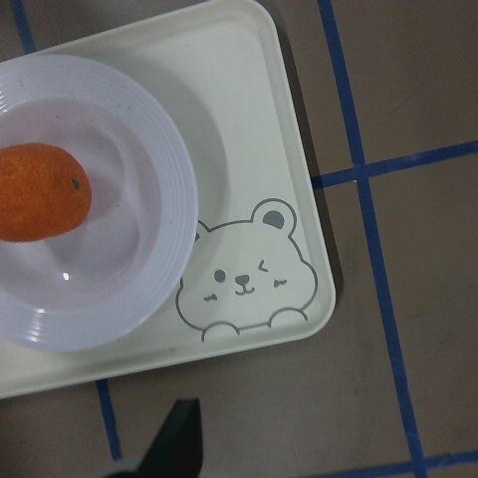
(1) So is the white round plate at x=71, y=291 closer to the fingertips, or the orange at x=38, y=196?
Solution: The orange.
